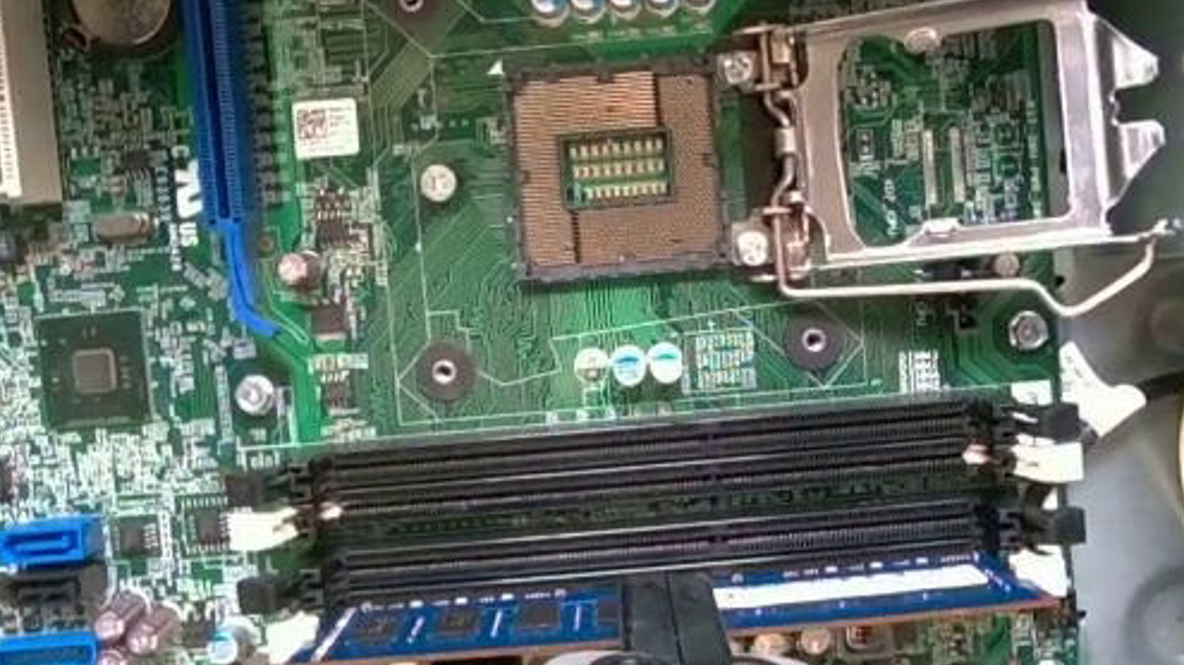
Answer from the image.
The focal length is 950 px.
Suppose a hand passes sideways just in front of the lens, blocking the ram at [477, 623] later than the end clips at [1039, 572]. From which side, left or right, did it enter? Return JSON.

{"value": "right"}

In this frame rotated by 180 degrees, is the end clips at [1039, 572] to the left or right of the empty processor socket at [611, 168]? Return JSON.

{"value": "left"}

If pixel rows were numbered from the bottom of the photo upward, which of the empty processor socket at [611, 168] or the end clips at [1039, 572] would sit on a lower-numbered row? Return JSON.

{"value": "the end clips"}

